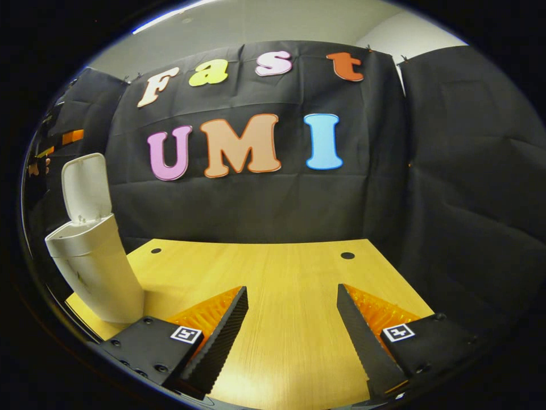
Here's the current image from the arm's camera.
The camera's distance to the point at [382, 138] comes out to 73.6 cm.
Measured from the camera, the farther of the point at [309, 227] and the tabletop located at [281, 296] is the point at [309, 227].
Between the point at [178, 295] and the point at [334, 239], the more distant from the lens is the point at [334, 239].
The distance of the point at [371, 164] from the tabletop located at [281, 296] is about 72.4 cm.
The distance between the lens and the point at [371, 164] is 75.9 cm.
Measured point to point, the point at [309, 227] and the point at [178, 295] are 61.8 cm apart.
The range from the camera to the point at [327, 155] is 77.2 cm.
Along the camera's viewing axis, the point at [182, 118] is 79.3 cm out.
